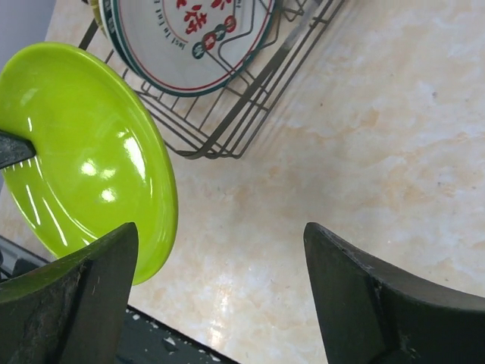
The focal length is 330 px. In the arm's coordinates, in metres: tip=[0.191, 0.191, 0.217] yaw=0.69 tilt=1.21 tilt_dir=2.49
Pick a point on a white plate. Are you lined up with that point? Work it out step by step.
White plate: at (168, 29)
Where the gripper would land if lowered vertically: (330, 255)
Gap right in the image ≈ -0.111 m
Gap up in the image ≈ 0.215 m
Image right, in the arm's axes = (cos(yaw), sin(yaw)) = (cos(0.69), sin(0.69)) = (0.771, 0.637)
Image up, in the arm's axes = (-sin(yaw), cos(yaw)) = (-0.637, 0.771)
Move = gap right × image right + gap up × image up = -0.111 × (0.771, 0.637) + 0.215 × (-0.637, 0.771) = (-0.223, 0.095) m
Target = tip + move = (0.191, 0.191) + (-0.223, 0.095) = (-0.032, 0.286) m
Length of the move = √((-0.223)² + 0.095²) = 0.242 m
Lined up (within 0.02 m)? 0.242 ≥ 0.02, so no
